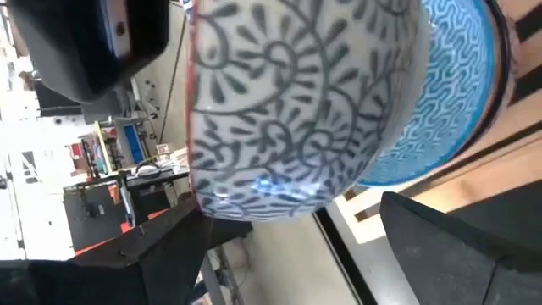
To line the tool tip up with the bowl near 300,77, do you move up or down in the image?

up

